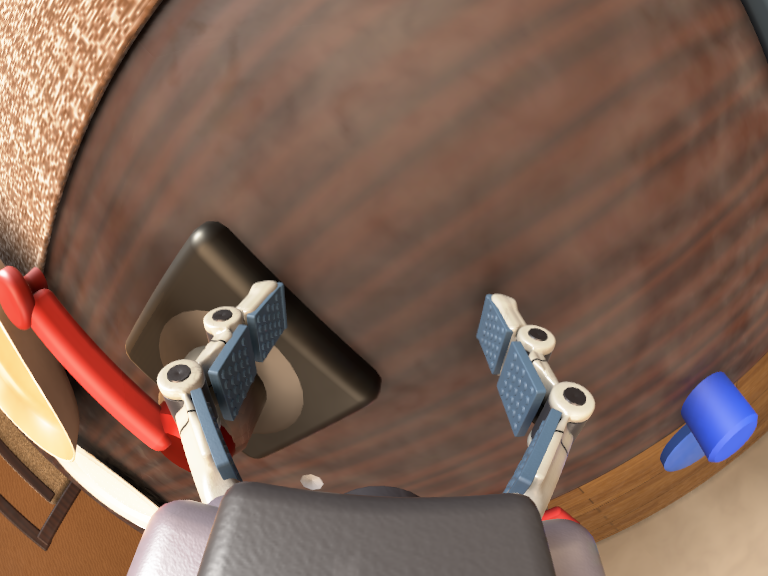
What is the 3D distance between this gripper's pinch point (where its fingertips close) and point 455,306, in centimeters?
4.0

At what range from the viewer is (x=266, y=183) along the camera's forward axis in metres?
0.137

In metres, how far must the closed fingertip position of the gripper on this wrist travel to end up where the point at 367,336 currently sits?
0.034

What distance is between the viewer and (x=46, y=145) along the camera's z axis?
0.120m

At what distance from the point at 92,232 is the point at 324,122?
0.162 metres

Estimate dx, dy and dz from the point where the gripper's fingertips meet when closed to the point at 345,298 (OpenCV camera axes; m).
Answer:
(-0.017, -0.008, 0.021)

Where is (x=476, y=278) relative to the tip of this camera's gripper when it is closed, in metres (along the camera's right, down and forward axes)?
(0.043, -0.017, 0.012)

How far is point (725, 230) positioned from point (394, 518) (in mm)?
225

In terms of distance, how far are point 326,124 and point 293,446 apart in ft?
0.686

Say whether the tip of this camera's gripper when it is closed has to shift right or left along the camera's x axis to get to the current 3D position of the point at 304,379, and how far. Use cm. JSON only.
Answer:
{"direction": "left", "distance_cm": 3.9}

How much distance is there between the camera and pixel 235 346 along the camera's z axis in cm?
10.0

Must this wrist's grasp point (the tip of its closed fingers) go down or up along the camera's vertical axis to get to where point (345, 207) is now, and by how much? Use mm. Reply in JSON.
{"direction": "up", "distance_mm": 47}

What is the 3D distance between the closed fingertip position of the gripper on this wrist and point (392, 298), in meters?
0.022

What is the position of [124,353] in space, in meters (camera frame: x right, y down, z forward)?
(-0.193, 0.049, 0.198)

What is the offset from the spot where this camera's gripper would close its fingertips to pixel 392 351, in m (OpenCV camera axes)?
(0.005, 0.020, 0.034)

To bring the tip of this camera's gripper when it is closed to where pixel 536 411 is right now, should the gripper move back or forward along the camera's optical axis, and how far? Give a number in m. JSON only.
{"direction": "back", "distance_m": 0.046}

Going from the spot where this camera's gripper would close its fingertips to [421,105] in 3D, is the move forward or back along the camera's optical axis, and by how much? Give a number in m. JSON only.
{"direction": "back", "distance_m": 0.021}

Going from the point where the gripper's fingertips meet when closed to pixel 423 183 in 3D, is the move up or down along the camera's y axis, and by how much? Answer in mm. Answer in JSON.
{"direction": "up", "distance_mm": 56}

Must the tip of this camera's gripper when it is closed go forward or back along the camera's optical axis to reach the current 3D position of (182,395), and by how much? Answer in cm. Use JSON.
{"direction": "back", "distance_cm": 6.1}

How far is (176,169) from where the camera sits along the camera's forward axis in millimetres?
136
